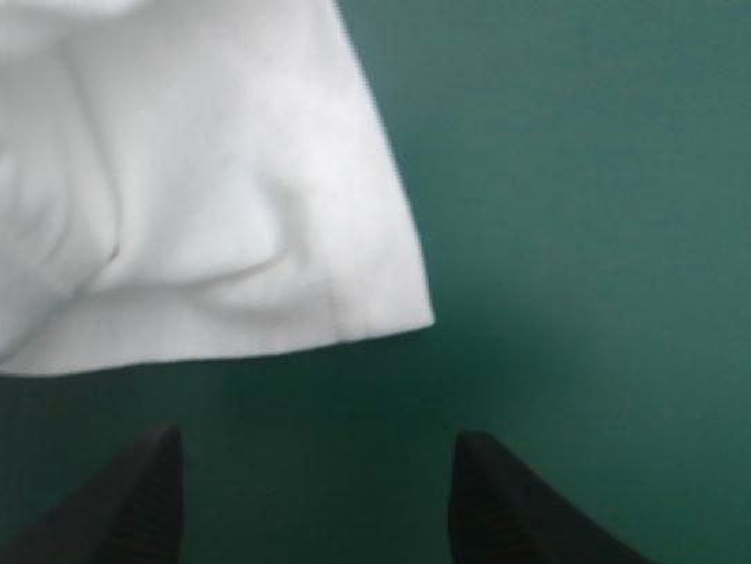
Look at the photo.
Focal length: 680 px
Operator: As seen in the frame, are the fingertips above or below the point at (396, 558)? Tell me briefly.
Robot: In the frame, the fingertips are above the point at (396, 558).
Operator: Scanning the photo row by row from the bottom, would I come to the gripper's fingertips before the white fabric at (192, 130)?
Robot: Yes.
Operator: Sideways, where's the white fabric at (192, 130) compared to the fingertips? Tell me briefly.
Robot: 2.6 cm to the left, more or less.
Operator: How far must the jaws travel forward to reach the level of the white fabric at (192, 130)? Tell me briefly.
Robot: Roughly 4.6 cm ahead of the tips.
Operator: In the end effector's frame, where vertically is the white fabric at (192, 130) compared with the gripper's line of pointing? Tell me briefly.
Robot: A correction of 5.5 cm up.
